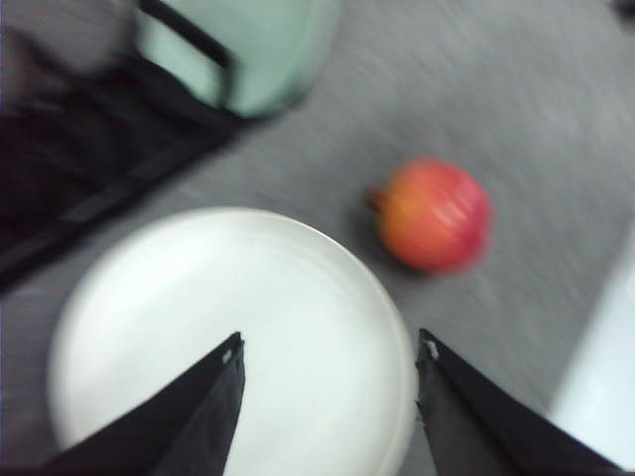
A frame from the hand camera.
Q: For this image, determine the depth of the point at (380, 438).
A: Somewhere near 27.8 centimeters.
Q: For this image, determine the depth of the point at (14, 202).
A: Somewhere near 28.6 centimeters.
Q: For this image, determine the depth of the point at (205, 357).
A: Somewhere near 10.8 centimeters.
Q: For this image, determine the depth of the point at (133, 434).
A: Somewhere near 7.7 centimeters.
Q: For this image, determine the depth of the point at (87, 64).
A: Somewhere near 37.3 centimeters.
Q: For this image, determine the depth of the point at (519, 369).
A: Somewhere near 32.9 centimeters.
